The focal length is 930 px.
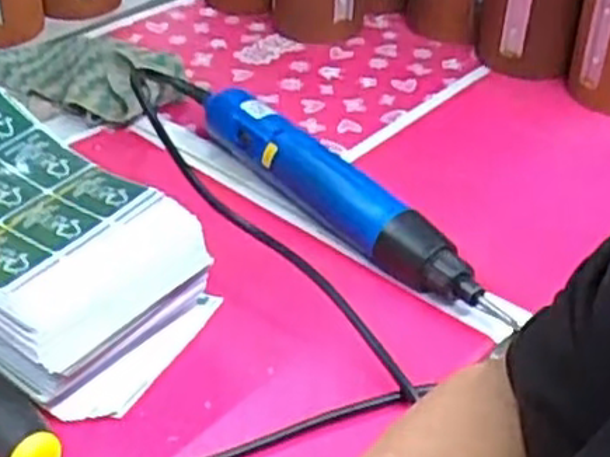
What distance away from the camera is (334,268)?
0.558 metres

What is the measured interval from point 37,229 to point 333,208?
0.179m

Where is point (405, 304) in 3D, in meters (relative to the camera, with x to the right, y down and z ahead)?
(0.057, 0.043, 0.529)

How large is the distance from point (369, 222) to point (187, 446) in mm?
173

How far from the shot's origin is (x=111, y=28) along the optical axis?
77.7 cm

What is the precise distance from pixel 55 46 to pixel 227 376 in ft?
1.218

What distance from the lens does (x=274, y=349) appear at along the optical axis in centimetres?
49.4

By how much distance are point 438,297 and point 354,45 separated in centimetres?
32.2

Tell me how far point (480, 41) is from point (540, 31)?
61 millimetres

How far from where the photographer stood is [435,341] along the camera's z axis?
0.520m

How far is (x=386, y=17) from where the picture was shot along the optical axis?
0.801m

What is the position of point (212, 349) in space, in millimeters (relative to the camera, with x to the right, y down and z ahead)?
(-50, 65, 495)

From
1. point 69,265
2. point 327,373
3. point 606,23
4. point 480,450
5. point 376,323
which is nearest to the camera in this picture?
point 480,450

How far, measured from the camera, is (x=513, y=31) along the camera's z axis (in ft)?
2.338

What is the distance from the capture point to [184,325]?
50.8 centimetres

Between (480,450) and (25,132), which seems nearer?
(480,450)

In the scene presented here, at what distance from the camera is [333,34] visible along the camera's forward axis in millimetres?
769

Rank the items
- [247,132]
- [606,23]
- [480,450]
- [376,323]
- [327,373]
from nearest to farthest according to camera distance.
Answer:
[480,450] < [327,373] < [376,323] < [247,132] < [606,23]

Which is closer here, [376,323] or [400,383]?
[400,383]

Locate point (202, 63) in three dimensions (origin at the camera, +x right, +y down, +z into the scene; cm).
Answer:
(-8.2, -13.2, 73.9)

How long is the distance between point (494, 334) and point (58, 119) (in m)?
0.347

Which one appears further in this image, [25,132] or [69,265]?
[25,132]

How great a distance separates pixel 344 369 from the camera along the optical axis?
0.485m
